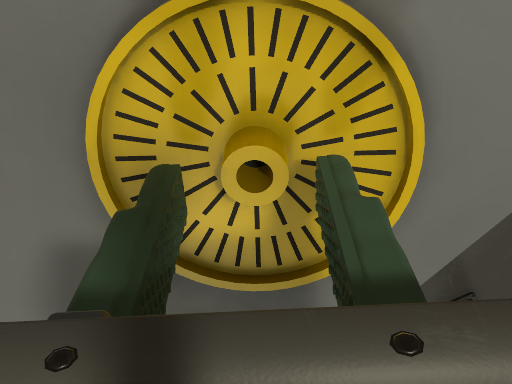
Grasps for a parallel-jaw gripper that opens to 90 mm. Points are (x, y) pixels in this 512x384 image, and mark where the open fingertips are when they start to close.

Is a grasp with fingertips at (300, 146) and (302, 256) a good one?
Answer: No

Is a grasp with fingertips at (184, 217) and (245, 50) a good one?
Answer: No

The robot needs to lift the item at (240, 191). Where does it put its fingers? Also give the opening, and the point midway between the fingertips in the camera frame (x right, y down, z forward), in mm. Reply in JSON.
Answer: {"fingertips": [[194, 153], [317, 165]], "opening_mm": 47, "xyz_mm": [0, -12, 181]}

